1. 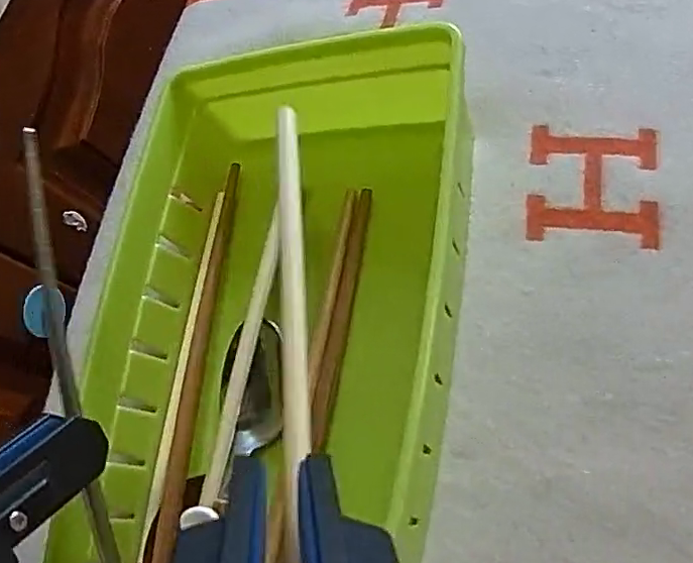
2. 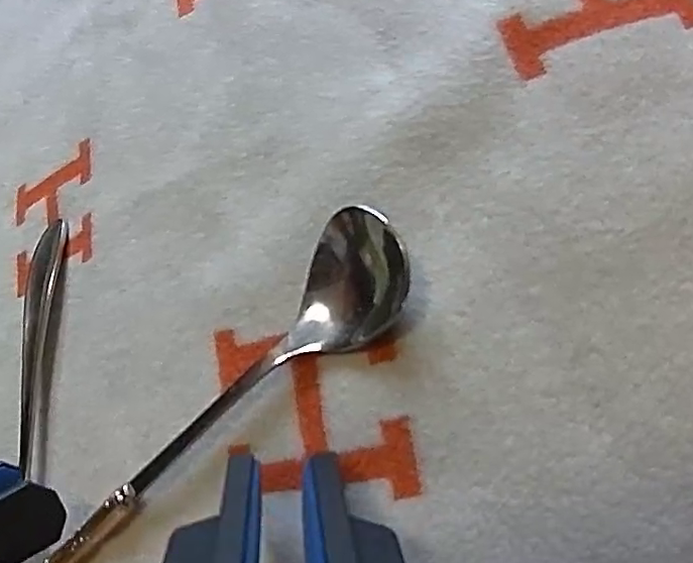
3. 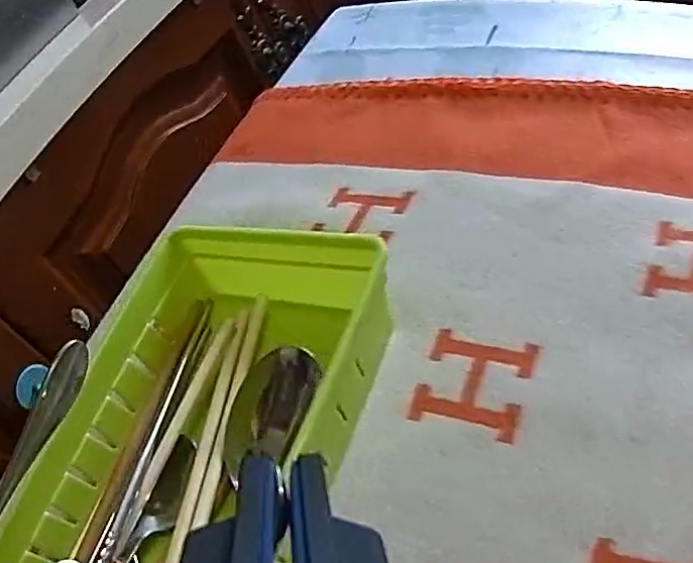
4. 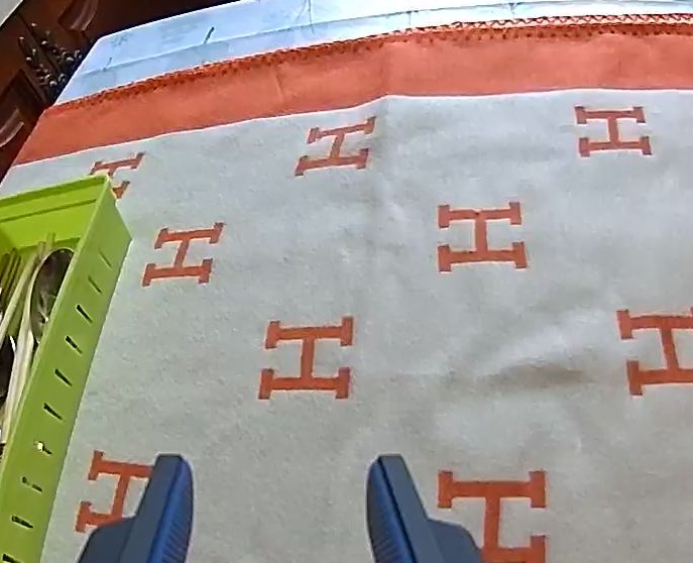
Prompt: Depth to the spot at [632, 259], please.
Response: 29.1 cm.

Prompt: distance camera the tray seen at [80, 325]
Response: 31.8 cm.

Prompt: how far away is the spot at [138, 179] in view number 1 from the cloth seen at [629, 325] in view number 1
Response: 17.5 cm.

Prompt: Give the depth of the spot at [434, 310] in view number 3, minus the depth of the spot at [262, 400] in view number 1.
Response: 7.6 cm.

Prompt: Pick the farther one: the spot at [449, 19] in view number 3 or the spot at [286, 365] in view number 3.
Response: The spot at [449, 19] in view number 3.

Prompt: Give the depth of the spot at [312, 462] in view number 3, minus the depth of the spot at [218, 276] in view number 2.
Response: -3.3 cm.

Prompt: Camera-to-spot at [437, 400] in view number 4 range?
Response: 27.2 cm.

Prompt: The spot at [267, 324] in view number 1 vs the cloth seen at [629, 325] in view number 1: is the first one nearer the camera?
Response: No.

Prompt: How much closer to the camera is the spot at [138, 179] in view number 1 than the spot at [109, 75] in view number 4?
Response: 33.0 cm.

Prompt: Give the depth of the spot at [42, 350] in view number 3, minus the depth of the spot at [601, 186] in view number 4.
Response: 11.2 cm.

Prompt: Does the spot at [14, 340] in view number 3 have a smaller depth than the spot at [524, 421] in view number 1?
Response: No.

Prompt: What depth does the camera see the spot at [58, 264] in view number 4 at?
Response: 34.4 cm.

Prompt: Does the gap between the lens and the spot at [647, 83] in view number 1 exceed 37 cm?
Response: No.

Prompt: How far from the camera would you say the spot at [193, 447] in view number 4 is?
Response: 28.4 cm.

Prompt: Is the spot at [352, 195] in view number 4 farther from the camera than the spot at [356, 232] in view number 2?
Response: Yes.

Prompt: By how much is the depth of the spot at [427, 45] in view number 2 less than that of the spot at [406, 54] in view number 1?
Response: 6.2 cm.

